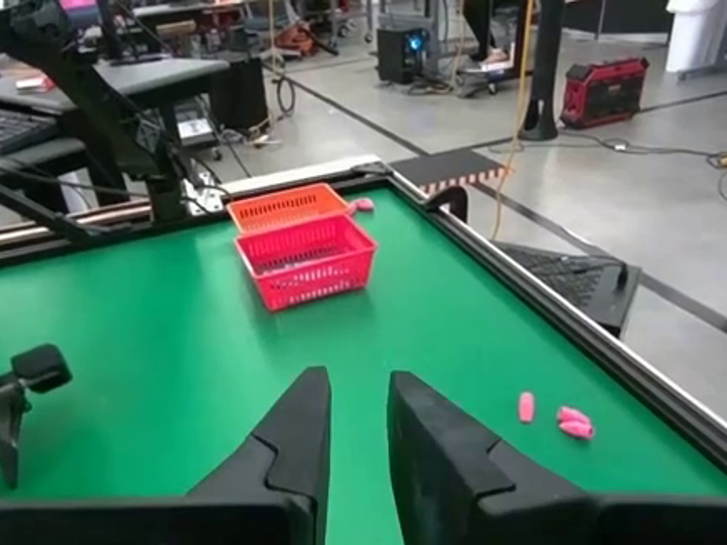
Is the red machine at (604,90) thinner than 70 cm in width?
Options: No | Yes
Yes

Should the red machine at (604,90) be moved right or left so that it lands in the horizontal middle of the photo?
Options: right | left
left

